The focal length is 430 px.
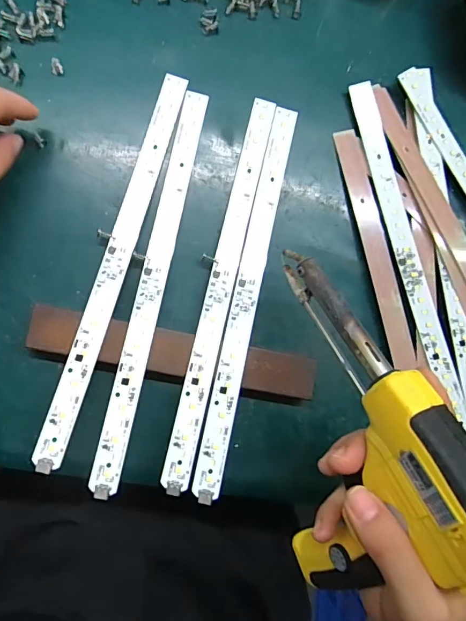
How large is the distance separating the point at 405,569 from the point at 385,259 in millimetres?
206

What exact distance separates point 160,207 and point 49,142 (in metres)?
0.092

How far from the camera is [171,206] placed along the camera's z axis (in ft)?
1.006

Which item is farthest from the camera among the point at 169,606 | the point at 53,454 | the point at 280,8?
the point at 280,8

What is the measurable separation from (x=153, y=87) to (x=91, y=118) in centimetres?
5.2

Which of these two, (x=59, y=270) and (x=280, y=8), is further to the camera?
(x=280, y=8)

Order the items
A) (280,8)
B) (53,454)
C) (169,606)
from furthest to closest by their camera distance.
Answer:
(280,8), (169,606), (53,454)

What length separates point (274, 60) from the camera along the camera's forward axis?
32.9cm

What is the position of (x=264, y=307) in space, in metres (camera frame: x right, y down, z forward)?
(0.024, -0.002, 0.325)

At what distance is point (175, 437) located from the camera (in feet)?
0.919

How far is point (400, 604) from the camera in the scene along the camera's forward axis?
19.9 cm

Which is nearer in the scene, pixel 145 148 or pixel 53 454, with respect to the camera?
pixel 53 454

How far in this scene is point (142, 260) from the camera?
0.296m

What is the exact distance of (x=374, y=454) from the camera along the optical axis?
222 mm

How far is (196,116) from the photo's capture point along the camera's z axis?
0.318 metres

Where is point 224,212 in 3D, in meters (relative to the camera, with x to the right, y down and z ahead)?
(-0.006, -0.073, 0.316)

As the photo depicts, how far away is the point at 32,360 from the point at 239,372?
0.466 feet

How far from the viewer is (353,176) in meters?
0.332

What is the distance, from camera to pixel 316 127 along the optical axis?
13.02 inches

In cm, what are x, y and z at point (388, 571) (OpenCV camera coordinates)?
(7.0, 11.7, 20.0)

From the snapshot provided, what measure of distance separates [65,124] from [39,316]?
0.466 ft

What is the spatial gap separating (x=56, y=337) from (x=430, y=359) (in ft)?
0.889

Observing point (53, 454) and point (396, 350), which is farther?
point (396, 350)
